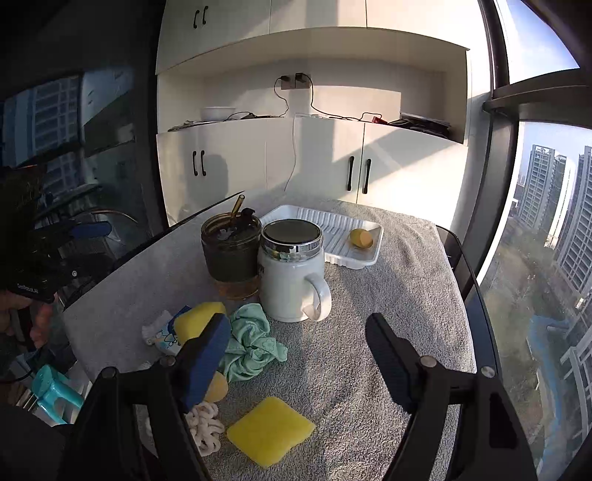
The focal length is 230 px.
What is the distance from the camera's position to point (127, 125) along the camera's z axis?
3.296 ft

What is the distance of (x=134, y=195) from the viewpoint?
47.30 inches

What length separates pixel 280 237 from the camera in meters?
0.26

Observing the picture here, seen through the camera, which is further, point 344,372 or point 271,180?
point 271,180

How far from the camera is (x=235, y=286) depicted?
1.039 feet

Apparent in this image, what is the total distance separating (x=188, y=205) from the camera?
117.4 centimetres

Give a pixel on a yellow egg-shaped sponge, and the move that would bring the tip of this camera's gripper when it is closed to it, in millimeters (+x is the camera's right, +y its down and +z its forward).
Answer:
[362, 238], offset (134, -76, 328)

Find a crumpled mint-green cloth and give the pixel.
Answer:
[252,344]

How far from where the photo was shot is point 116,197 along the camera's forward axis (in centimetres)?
139.5

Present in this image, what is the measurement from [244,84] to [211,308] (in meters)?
1.42

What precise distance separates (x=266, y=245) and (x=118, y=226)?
192.4cm

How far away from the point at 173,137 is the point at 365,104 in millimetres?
1038

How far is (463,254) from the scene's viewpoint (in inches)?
19.21

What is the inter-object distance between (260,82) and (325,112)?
17.78 inches

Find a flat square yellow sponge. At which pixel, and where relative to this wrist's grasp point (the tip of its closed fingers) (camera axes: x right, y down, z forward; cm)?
(270, 431), offset (-2.4, 11.8, 2.7)

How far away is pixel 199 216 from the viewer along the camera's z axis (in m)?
0.61

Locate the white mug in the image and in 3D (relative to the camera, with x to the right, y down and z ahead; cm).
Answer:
[292, 285], at (-0.5, 3.4, 26.8)

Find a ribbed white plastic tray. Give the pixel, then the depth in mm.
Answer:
(333, 229), 553 mm

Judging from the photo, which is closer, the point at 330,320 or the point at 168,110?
the point at 330,320

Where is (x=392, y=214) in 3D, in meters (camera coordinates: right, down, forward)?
(0.306, -0.135, 0.674)

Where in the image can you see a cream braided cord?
(205, 426)

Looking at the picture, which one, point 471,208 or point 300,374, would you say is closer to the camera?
point 300,374

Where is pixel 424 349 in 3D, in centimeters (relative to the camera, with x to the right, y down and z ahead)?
(17.3, 12.5, 25.5)
